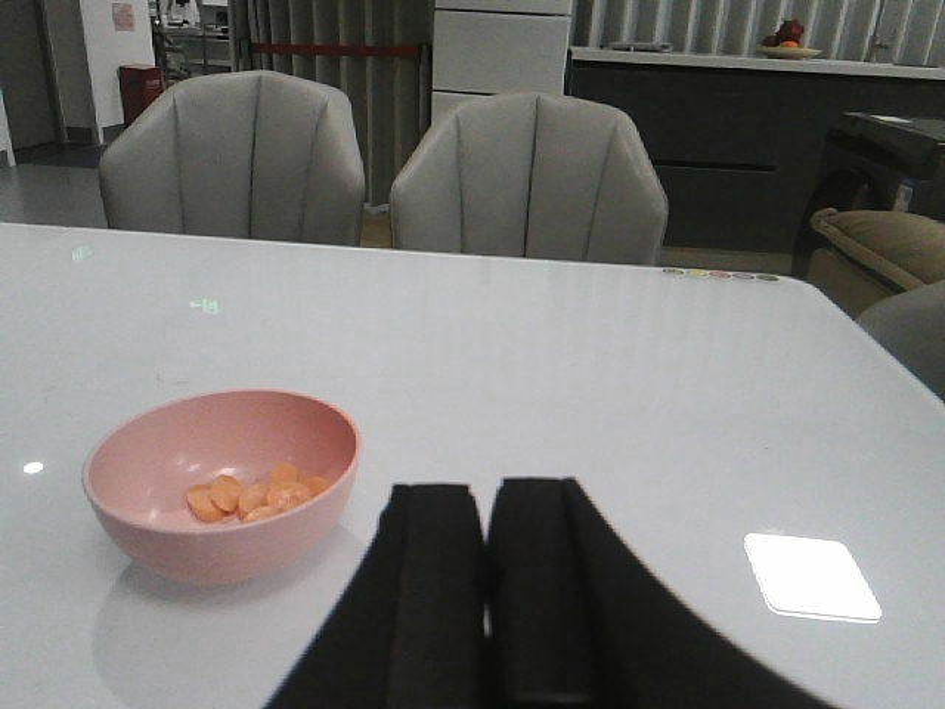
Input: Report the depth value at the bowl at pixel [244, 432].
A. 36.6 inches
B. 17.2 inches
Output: B
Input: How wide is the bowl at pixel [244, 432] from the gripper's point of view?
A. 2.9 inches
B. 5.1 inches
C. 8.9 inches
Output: B
